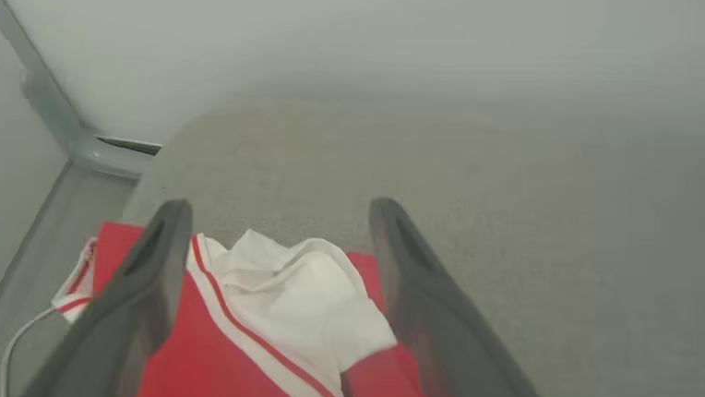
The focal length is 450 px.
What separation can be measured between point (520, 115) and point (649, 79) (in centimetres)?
11.9

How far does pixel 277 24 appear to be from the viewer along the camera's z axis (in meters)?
0.484

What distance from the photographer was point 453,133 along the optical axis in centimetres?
37.6

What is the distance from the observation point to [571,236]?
0.321 meters

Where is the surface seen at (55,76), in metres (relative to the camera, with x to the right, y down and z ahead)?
(-0.438, -0.181, 0.612)

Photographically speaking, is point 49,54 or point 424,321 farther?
point 49,54

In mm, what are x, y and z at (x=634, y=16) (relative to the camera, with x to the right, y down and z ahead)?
(244, -159, 413)

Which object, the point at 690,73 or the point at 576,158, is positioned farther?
the point at 690,73

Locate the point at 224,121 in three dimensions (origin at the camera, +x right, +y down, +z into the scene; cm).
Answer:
(-11.3, -6.8, 38.6)

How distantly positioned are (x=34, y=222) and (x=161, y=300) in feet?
2.308

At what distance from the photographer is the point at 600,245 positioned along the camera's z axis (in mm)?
319

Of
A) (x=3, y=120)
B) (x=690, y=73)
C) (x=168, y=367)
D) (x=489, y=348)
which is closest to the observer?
(x=489, y=348)

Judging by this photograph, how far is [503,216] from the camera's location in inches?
12.93

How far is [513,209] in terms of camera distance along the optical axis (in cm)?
33.3

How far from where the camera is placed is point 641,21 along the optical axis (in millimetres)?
416

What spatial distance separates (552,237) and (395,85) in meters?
0.265

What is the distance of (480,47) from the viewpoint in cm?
47.0

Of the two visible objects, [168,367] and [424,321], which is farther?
[168,367]

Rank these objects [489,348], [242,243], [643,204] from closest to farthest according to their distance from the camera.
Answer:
1. [489,348]
2. [242,243]
3. [643,204]

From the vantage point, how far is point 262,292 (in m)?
0.225

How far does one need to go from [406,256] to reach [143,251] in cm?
5.0

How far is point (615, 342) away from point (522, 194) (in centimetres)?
11.0

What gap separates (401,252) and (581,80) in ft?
1.531
